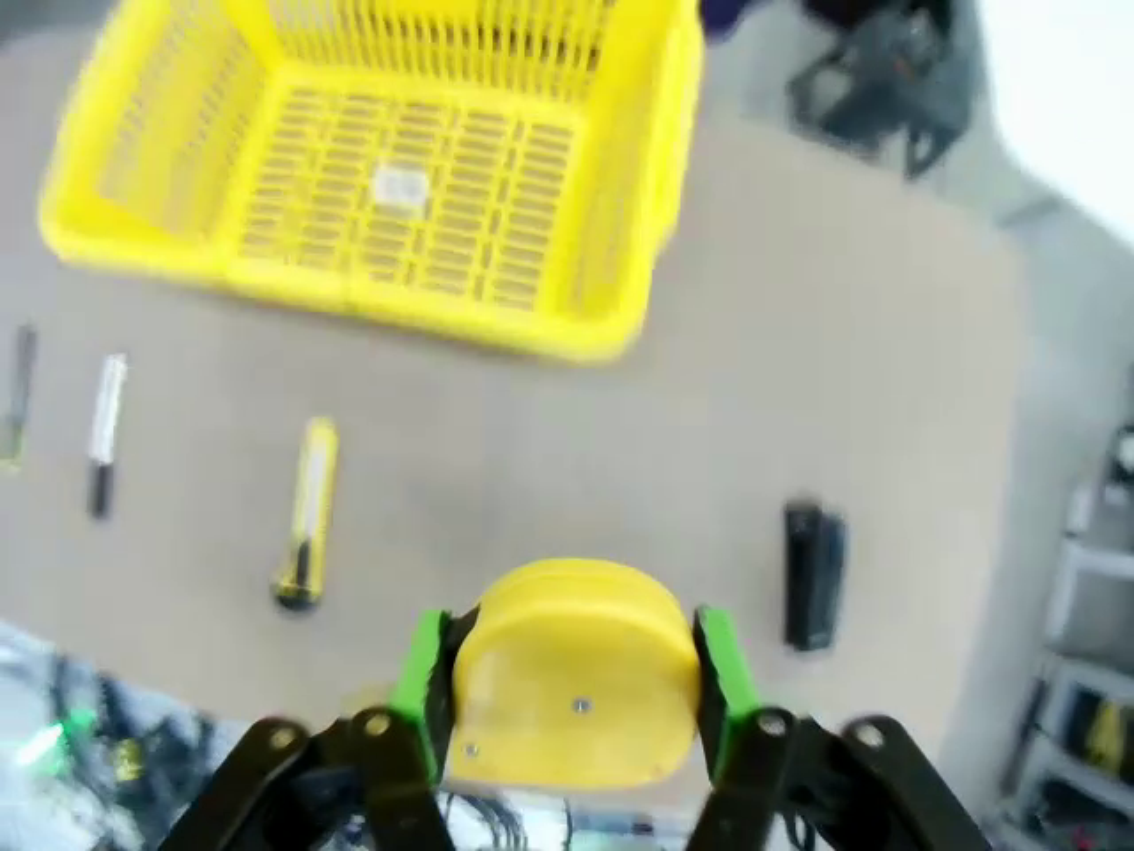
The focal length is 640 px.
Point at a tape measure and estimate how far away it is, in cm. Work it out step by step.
Pixel: (576, 674)
Opposite edges: (456, 666), (699, 682)
Size in the image = √((699 − 456)² + (682 − 666)²) = 244 px
Physical size ≈ 4.9 cm
Distance = focal length × physical size / size in the image = 640 × 4.9 / 244 = 12.9 cm
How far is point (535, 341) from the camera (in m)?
0.292
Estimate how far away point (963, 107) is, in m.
1.076
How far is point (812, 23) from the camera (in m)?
1.491
